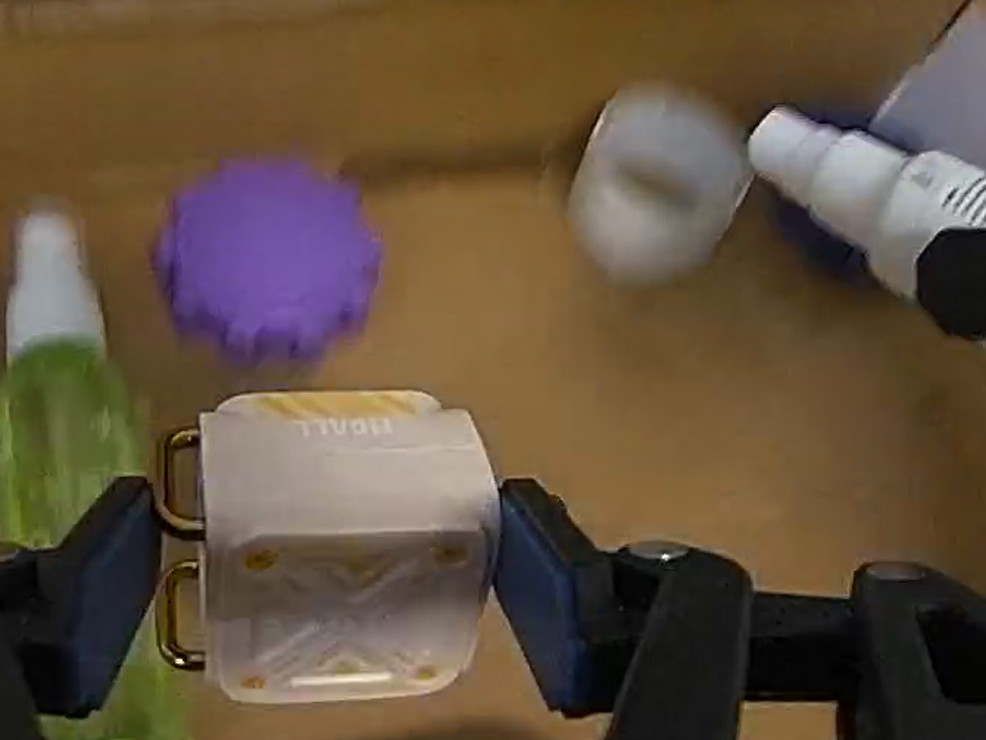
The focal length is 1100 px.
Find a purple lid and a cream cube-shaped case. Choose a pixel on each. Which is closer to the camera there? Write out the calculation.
Purple lid: at (264, 250), depth ≈ 25.9 cm
Cream cube-shaped case: at (336, 553), depth ≈ 14.2 cm
Compare the depths: 14.2 < 25.9
Answer: cream cube-shaped case
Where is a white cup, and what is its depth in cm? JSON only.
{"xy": [646, 187], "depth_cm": 28.3}
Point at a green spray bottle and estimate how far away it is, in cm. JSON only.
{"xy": [64, 414], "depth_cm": 22.1}
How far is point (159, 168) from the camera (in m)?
0.283
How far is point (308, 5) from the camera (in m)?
0.253
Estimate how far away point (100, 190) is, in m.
0.283
